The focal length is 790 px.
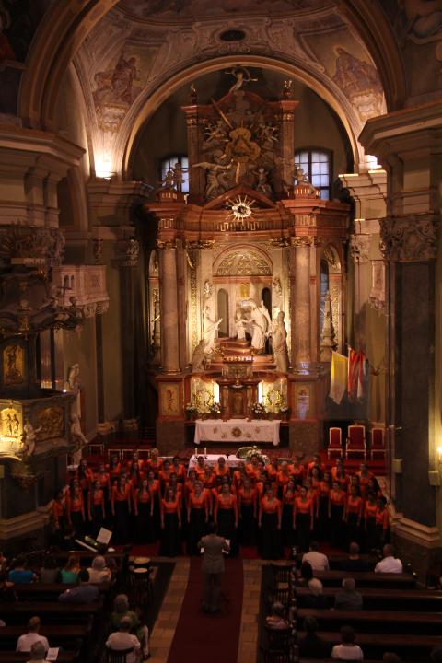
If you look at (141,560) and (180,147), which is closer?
(141,560)

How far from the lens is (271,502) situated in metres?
14.8

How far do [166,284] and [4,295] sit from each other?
9215 mm

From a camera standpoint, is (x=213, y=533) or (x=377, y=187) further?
(x=377, y=187)

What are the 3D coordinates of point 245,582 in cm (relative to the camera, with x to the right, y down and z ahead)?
(42, 437, 1380)

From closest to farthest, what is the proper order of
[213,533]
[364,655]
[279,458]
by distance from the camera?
[364,655] < [213,533] < [279,458]

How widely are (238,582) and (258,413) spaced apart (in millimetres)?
8855

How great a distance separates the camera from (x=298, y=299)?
2223 cm

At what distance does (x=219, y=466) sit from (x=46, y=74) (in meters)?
8.47

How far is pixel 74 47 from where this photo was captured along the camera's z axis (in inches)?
594

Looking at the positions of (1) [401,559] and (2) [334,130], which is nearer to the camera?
(1) [401,559]

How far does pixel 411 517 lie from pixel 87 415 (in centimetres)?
1112

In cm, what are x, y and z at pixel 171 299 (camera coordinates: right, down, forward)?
(-140, -90, 2247)

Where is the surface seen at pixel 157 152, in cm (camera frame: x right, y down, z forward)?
(-198, -555, 2458)

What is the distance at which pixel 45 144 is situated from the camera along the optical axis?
45.0ft

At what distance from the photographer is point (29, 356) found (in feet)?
46.0

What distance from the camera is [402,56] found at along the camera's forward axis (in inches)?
530

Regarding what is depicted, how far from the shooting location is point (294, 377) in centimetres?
2202

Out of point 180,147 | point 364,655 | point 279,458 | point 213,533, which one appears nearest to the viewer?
point 364,655

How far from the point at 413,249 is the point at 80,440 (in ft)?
23.0

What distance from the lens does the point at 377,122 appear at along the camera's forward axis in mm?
13250

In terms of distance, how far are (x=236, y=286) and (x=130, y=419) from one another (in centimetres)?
506

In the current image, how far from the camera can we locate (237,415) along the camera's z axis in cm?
2255
